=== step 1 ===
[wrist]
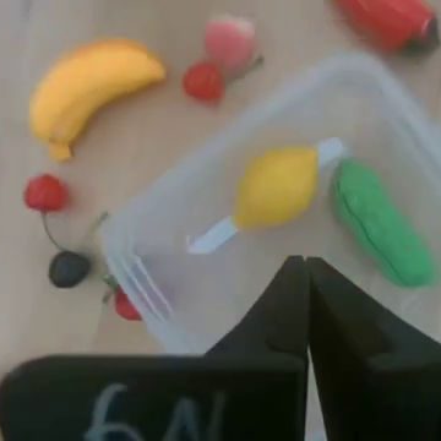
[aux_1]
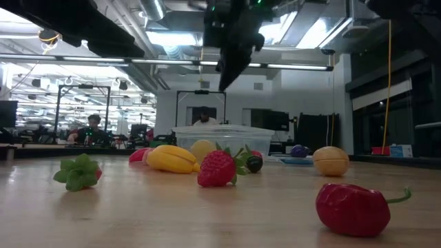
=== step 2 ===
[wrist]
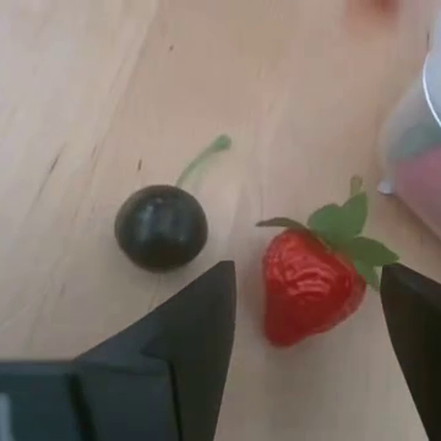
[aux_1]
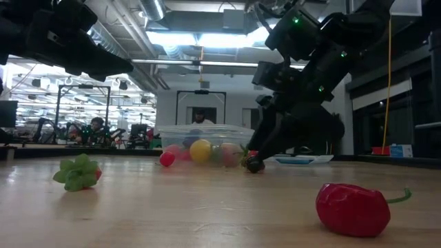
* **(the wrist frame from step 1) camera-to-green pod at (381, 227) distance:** 22.9cm
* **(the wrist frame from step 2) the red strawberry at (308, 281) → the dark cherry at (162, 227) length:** 4.2cm
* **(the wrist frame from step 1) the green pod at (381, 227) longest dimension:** 8.6cm
